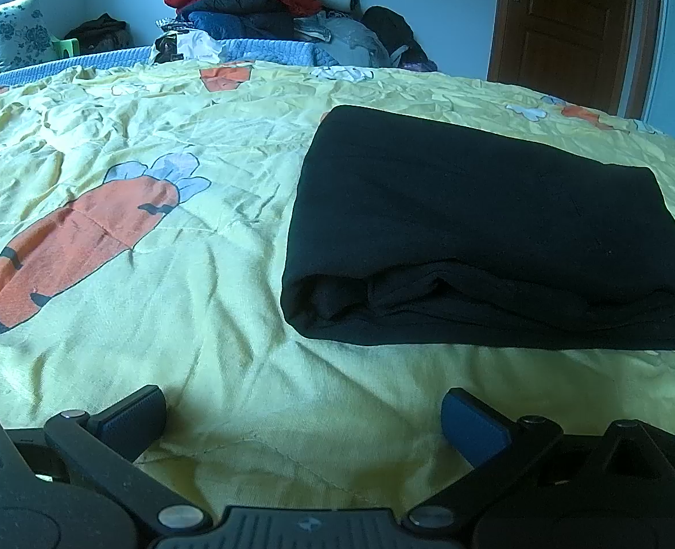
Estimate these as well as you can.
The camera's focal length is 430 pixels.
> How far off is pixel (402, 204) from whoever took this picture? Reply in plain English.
Roughly 20cm from the viewpoint.
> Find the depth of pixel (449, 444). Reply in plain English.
Depth: 13cm.
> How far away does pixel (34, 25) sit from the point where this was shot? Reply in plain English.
It's 139cm away.
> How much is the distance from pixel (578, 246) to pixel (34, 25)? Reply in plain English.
About 225cm.
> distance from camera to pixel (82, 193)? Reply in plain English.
Pixel (82, 193) sits about 26cm away.
